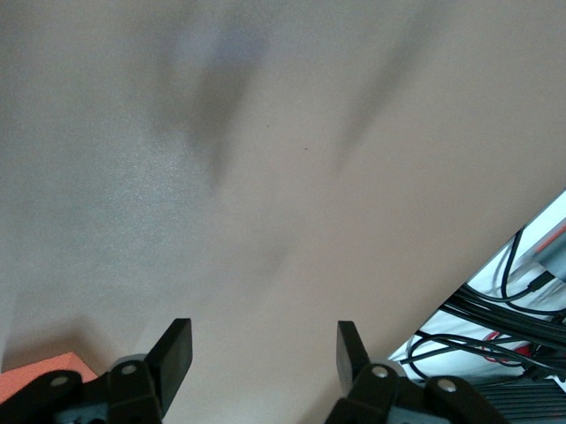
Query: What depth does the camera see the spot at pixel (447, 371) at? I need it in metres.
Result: ~0.393 metres
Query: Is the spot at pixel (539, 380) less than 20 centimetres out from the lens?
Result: no
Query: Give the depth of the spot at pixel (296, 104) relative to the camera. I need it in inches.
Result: ~7.5 inches
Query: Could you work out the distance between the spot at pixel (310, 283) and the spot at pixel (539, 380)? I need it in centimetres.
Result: ~32.7 centimetres
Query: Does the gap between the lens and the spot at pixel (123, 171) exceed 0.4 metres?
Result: no
